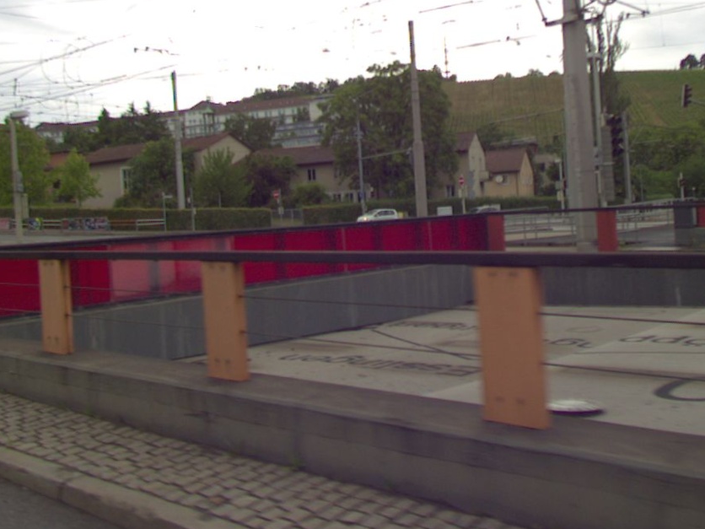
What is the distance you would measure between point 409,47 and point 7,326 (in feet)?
85.3

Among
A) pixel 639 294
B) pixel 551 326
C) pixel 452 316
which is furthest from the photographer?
pixel 639 294

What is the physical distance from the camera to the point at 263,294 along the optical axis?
10750 mm

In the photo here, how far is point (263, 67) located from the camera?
2553cm

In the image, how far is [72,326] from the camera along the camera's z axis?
883cm

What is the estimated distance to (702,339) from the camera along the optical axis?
7919 millimetres

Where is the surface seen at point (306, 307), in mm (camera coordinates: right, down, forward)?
(-595, 548, 11304)

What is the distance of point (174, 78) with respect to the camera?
6719cm

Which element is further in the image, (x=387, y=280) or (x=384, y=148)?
(x=384, y=148)

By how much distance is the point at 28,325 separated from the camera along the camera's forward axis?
8.47 meters

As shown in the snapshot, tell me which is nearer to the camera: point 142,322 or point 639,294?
point 142,322

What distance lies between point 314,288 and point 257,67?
15.0 metres

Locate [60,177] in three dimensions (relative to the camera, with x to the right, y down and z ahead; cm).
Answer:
(-2528, -739, 7367)

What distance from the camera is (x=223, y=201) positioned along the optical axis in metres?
71.8

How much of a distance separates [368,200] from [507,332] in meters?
65.8

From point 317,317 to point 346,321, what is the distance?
580 mm

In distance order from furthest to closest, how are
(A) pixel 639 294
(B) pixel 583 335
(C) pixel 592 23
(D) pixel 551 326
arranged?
(C) pixel 592 23
(A) pixel 639 294
(D) pixel 551 326
(B) pixel 583 335

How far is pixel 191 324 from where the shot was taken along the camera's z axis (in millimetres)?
9971

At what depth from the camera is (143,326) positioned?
946 cm

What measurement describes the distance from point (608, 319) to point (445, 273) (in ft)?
11.8

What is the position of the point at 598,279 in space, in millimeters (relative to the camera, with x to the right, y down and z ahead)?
(3793, 218, 12868)

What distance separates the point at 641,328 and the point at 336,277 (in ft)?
14.6

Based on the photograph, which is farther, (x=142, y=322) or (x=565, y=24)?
(x=565, y=24)
